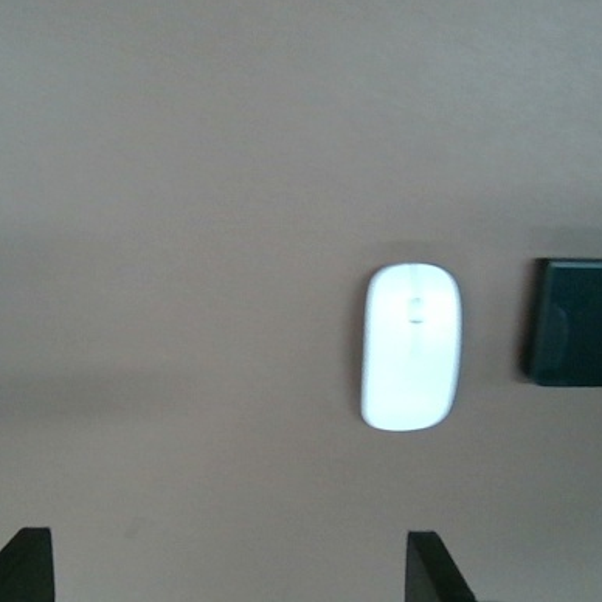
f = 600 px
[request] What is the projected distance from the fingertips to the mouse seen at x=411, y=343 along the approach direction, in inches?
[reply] ~8in
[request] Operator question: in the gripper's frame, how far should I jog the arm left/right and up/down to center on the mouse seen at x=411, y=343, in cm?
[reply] right by 10cm / up by 4cm
